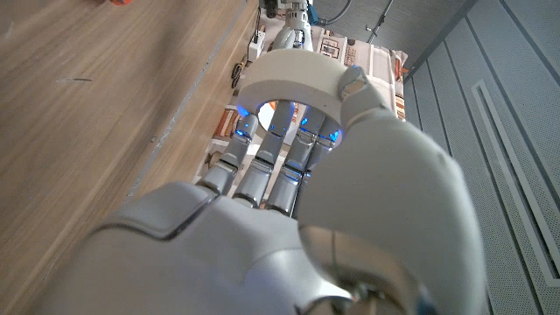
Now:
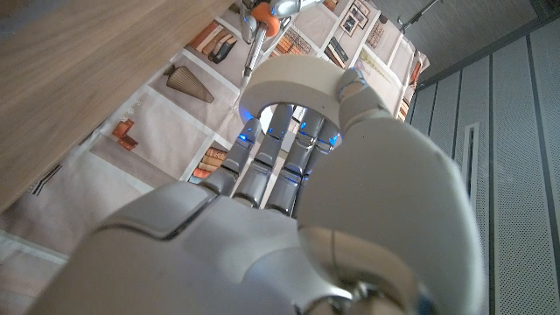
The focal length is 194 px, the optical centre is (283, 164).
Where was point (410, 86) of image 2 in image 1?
[398, 81]
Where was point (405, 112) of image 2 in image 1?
[403, 106]
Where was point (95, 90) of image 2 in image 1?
hidden
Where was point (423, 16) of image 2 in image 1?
[387, 16]
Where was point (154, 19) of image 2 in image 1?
[194, 132]
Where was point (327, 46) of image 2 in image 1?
hidden
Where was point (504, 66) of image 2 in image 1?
[483, 21]
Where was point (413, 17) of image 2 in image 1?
[379, 21]
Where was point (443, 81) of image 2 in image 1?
[431, 57]
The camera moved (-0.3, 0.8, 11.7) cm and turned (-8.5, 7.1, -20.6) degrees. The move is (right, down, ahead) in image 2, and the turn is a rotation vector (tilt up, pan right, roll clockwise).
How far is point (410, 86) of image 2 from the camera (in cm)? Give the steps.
In image 1: (398, 81)
Lens distortion: small, but non-square pixels can throw off triangulation
Depth by eye ~ 98.8 cm
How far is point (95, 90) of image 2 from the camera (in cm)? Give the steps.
In image 1: hidden, so can't triangulate
Depth by eye ~ 37.2 cm
